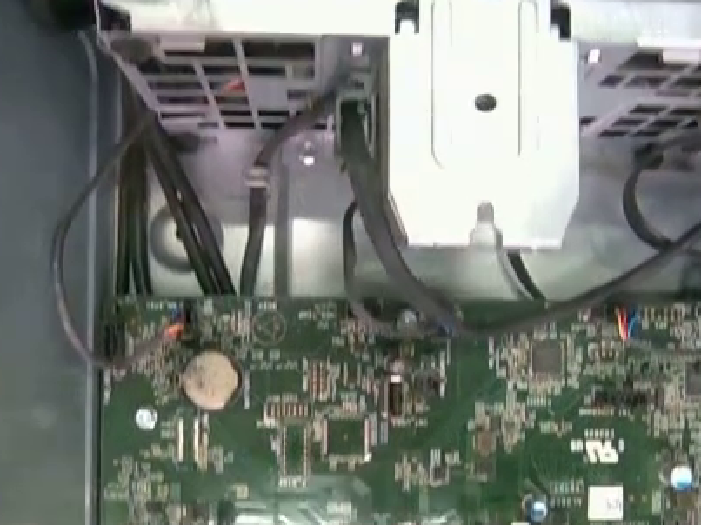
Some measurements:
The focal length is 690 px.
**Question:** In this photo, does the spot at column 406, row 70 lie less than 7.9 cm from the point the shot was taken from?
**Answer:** no

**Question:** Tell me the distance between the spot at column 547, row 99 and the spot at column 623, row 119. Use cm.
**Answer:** They're about 8.4 cm apart.

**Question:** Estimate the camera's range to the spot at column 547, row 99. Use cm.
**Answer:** 17.9 cm, roughly.

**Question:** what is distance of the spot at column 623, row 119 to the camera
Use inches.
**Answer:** Close to 9.8 in.

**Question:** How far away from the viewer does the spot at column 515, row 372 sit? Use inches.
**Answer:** Roughly 10.0 in.

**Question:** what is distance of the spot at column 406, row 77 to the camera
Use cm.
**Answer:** Looks like 17.8 cm.

